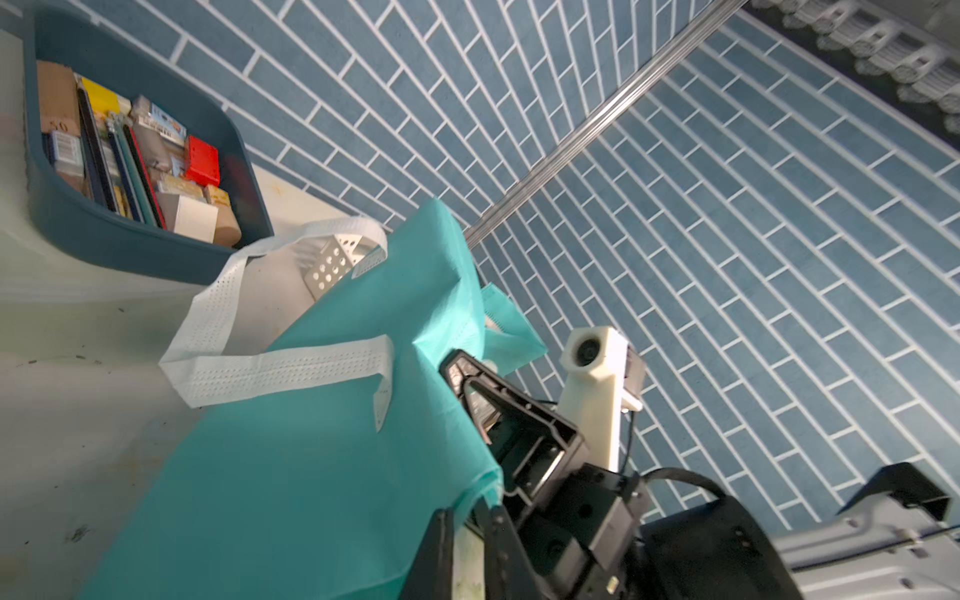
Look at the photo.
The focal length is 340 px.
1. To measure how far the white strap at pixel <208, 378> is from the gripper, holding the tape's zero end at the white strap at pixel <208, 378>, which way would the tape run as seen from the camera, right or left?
right
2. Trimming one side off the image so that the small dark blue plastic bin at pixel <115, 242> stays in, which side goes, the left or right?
right
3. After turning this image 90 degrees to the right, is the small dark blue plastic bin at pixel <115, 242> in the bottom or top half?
top
